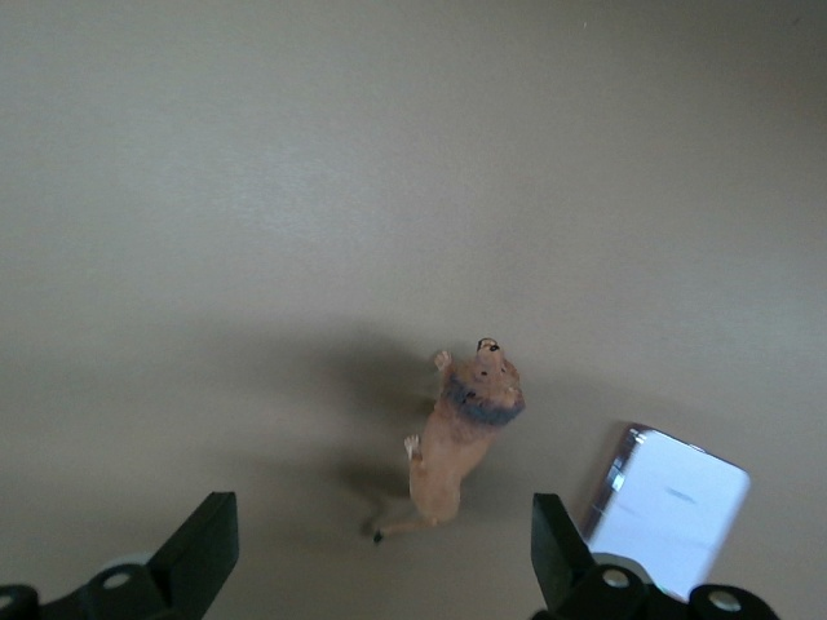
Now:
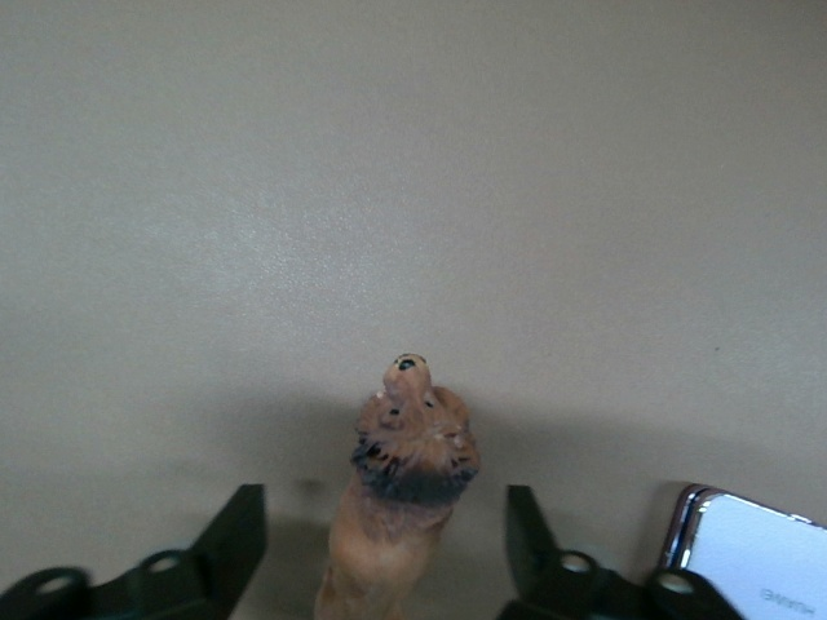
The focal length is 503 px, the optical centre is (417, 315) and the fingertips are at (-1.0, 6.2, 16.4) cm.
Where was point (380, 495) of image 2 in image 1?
[472, 419]
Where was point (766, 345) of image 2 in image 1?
[696, 338]
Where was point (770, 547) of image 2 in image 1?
[676, 463]
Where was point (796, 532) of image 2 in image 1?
[692, 455]
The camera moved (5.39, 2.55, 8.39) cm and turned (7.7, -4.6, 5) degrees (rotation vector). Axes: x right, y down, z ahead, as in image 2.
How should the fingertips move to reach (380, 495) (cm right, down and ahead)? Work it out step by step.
Same point in image 1: (472, 419)
Lens distortion: small
With the camera's turn undone = (472, 419) rotated by (-7.7, 4.6, -5) degrees = (529, 486)
Disparity in x = 529 - 380 = 149 px
Pixels from centre = 529 - 417 = 112 px
Depth = (focal length * move right - pixels from centre * move ahead) / disparity = (503 * 5.39 - 112 * 8.39) / 149 = (2711.17 - 939.68) / 149 = 1771.49 / 149 = 11.9 cm
Right of the camera = (x - centre x) * depth / focal length = (380 - 417) * 11.9 / 503 = -0.9 cm
Down from the camera = (y - centre y) * depth / focal length = (495 - 315) * 11.9 / 503 = 4.3 cm
From the fingertips = (right, down, depth) - fingertips = (-0.9, 4.3, 11.9) - (-1.0, 6.2, 16.4) = (0.1, -1.9, -4.5) cm
If I closed now, would that point be between the fingertips? no
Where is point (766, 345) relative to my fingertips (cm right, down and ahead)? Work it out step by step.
Same point in image 1: (696, 338)
Lens distortion: small
With the camera's turn undone = (696, 338) rotated by (-7.7, 4.6, -5) degrees = (759, 381)
Disparity in y = 381 - 345 = 36 px
Pixels from centre = 381 - 315 = 66 px
Depth = (focal length * move down - pixels from centre * move ahead) / disparity = (503 * 2.55 - 66 * 8.39) / 36 = (1282.65 - 553.74) / 36 = 728.91 / 36 = 20.2 cm
Right of the camera: about 14.2 cm
Down from the camera: about 1.2 cm
From the fingertips = (right, down, depth) - fingertips = (14.2, 1.2, 20.2) - (-1.0, 6.2, 16.4) = (15.2, -5.0, 3.8) cm
If I closed now, would that point be between the fingertips? no
